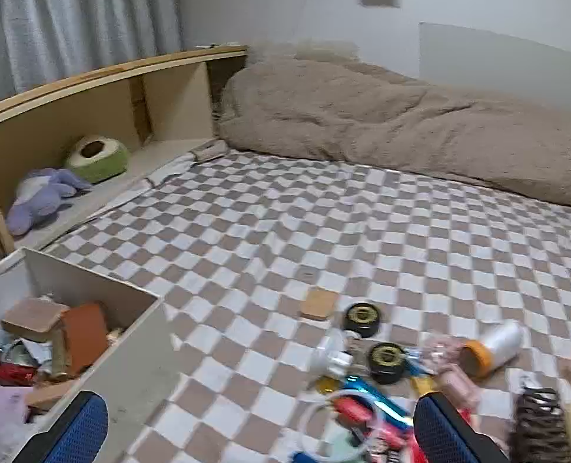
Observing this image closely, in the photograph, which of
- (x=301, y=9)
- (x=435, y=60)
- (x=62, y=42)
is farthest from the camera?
(x=301, y=9)

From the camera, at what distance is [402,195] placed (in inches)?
29.84

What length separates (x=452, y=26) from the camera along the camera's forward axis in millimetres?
923

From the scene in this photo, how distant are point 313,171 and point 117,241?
48.5 cm

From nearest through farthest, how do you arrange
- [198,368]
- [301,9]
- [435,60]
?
[198,368], [435,60], [301,9]

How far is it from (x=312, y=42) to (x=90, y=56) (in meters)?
0.694

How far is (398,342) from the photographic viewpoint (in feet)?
1.328

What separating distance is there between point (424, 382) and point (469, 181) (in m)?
0.637

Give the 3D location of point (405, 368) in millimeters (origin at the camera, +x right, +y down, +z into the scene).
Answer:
(131, 143, 356)

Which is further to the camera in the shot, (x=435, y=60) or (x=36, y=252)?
(x=435, y=60)

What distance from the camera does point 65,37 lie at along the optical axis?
815 mm

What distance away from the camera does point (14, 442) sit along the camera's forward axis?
173mm

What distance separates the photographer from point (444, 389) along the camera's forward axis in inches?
12.05

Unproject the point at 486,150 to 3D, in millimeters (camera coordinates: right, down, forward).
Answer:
(499, -221, 798)

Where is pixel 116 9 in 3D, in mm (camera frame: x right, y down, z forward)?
(-525, -760, 942)

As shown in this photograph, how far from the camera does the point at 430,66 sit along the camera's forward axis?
101.9 cm

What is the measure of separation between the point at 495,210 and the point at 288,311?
0.521m

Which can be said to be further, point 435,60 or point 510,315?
point 435,60

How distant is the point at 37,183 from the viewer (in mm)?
658

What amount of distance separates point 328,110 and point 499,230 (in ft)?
1.724

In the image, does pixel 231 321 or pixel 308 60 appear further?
pixel 308 60

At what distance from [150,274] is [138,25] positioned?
0.985 m

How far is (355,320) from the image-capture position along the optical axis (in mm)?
428
